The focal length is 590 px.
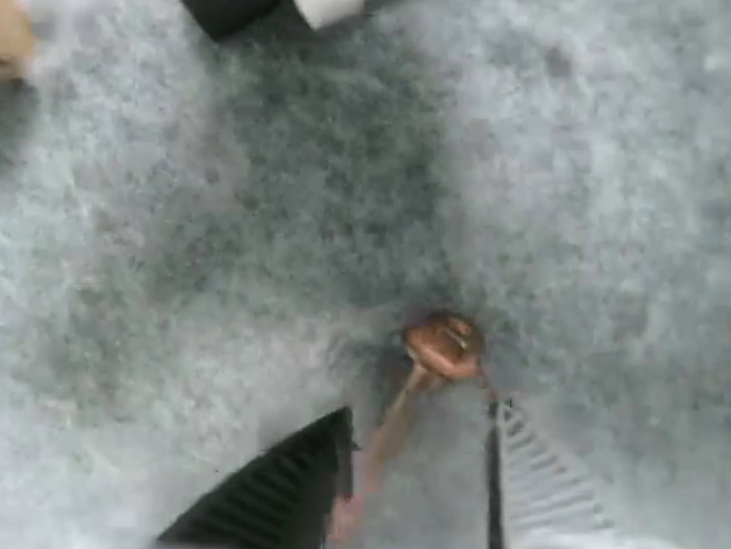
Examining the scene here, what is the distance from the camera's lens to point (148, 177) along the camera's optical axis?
0.126 meters

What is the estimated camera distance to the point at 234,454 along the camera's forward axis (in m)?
0.149

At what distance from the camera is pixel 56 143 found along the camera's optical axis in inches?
4.88

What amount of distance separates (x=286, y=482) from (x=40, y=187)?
0.272ft

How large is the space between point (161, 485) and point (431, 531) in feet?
0.233

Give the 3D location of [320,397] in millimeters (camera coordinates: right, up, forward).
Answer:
(-11, -30, 141)

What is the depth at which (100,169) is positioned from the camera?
12.6 cm

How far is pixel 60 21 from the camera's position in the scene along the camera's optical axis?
11.6cm

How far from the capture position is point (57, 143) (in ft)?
0.407

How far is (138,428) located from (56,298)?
0.038m

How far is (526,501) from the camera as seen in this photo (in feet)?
0.266

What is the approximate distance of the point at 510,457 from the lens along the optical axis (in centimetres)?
9.1

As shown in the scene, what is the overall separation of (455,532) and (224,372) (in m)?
0.072

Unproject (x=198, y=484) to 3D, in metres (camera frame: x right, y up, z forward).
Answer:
(-0.043, -0.055, 0.153)

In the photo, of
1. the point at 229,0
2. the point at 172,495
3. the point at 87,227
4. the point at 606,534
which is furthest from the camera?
the point at 172,495

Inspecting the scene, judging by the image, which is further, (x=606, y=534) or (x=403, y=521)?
(x=403, y=521)

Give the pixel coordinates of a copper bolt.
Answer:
[418,388]

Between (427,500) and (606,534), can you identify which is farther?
(427,500)
